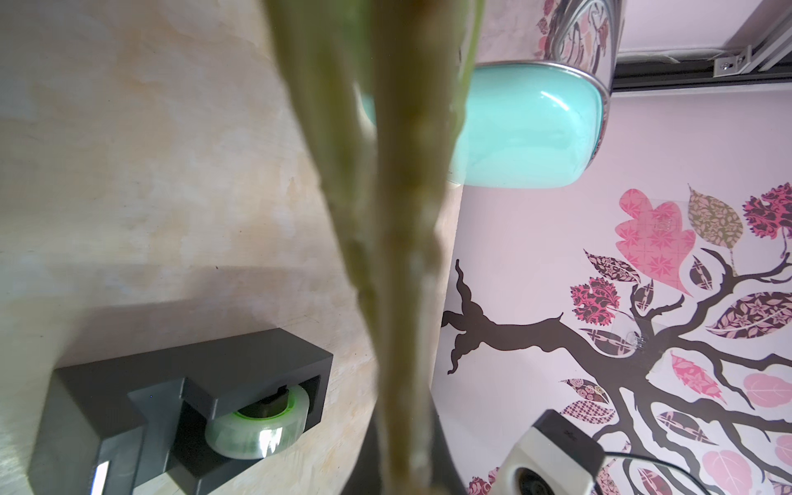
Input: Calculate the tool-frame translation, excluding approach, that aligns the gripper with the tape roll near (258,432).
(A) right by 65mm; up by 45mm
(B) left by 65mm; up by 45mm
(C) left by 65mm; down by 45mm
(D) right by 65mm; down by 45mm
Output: (C) left by 65mm; down by 45mm
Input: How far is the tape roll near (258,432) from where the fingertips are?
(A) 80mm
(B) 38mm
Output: (A) 80mm
